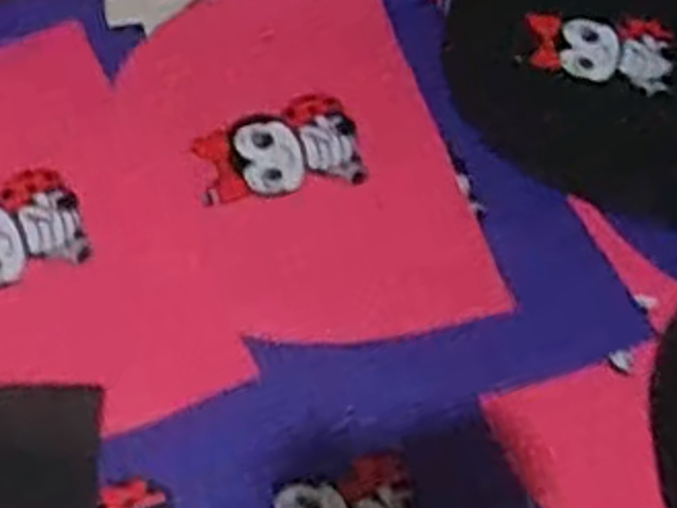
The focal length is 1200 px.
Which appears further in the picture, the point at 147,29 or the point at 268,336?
the point at 147,29

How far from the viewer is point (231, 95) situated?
778mm

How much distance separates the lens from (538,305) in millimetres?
710

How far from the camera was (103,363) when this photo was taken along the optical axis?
661 mm

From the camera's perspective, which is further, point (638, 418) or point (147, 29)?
point (147, 29)

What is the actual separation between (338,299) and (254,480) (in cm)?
12.7

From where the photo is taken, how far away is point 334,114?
77.3 centimetres

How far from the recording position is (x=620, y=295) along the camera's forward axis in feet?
2.353

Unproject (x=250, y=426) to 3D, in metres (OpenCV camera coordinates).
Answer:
(-0.047, 0.092, 0.649)

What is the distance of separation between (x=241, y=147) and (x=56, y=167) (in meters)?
0.115

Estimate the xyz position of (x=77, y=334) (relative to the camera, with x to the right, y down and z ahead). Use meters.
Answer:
(-0.146, 0.044, 0.671)

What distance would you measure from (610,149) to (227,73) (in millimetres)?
255

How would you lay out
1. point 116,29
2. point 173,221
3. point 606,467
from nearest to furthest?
1. point 606,467
2. point 173,221
3. point 116,29

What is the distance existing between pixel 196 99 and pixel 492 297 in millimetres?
229

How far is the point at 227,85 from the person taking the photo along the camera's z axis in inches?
30.80

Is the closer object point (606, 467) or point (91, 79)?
point (606, 467)

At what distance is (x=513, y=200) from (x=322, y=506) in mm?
233

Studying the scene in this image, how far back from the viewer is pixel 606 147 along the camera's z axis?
30.97 inches

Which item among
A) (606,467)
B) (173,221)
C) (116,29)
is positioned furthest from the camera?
(116,29)

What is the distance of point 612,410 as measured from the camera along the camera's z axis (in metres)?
0.681

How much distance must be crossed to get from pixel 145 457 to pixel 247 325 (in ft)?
0.325

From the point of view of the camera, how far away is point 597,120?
79.7 centimetres

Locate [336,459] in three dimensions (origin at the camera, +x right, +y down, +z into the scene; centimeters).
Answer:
(-0.1, 10.8, 64.4)
